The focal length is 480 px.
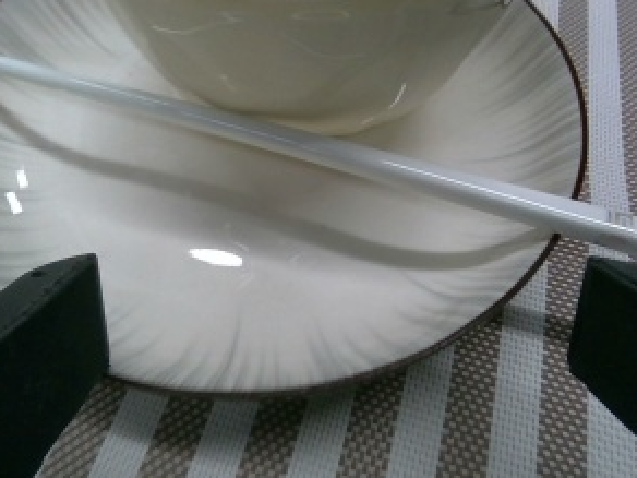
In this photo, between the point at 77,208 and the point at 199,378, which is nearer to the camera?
the point at 199,378

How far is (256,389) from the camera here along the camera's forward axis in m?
0.09

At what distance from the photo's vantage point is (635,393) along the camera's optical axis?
0.256ft

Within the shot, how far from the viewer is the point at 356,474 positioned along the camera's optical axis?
4.41 inches

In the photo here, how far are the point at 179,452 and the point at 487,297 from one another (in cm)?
8.1

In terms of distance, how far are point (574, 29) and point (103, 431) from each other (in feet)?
0.72

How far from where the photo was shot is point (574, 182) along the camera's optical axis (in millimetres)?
117

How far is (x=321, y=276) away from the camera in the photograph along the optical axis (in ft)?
0.42

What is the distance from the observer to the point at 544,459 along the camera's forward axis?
11.5 cm

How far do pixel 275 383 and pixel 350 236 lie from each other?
0.05m

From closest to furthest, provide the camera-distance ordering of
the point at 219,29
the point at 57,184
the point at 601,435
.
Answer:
the point at 219,29, the point at 601,435, the point at 57,184

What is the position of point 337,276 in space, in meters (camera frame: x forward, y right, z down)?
(0.129, 0.005, 0.010)

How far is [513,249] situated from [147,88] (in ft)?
0.42

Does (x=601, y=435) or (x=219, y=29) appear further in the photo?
(x=601, y=435)

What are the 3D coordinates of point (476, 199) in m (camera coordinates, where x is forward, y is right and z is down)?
(0.112, 0.037, -0.009)

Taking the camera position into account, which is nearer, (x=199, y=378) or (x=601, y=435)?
(x=199, y=378)

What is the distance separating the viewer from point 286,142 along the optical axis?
0.12 metres

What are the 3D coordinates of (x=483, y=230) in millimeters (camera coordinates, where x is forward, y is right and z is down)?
(130, 44, -2)

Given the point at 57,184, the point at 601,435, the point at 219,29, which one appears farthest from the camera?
the point at 57,184

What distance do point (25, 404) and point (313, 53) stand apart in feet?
0.26

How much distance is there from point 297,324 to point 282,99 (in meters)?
0.06

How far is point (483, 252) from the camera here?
0.12m

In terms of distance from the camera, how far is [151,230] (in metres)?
0.14
